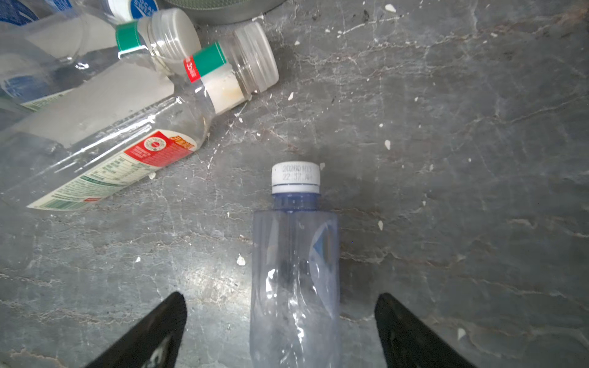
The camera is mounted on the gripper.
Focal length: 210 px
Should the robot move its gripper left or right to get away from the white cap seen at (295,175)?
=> Left
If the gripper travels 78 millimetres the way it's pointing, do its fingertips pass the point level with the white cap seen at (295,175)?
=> Yes
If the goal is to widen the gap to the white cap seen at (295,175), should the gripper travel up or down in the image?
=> Down
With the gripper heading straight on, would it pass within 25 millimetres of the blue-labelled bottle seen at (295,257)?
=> Yes
